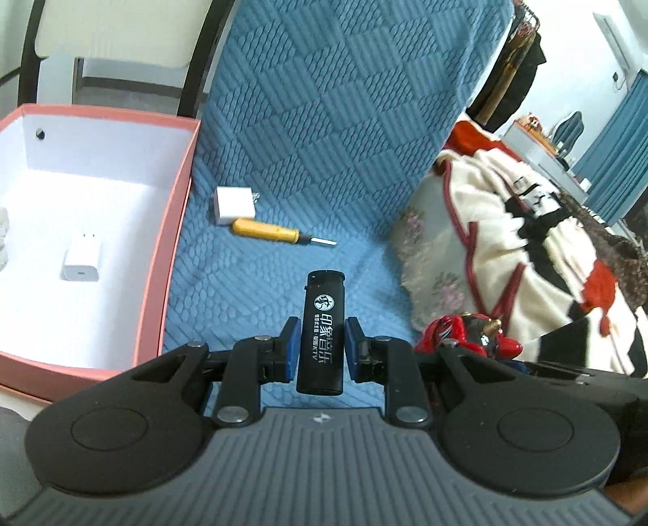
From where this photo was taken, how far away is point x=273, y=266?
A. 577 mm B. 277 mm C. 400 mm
C. 400 mm
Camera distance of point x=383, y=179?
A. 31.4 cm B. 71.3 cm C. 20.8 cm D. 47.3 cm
D. 47.3 cm
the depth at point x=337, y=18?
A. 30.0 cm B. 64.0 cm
A. 30.0 cm
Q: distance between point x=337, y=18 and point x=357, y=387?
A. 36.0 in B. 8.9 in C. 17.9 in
C. 17.9 in
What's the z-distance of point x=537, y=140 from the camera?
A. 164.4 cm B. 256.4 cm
A. 164.4 cm
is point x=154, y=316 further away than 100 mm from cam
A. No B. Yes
B. Yes
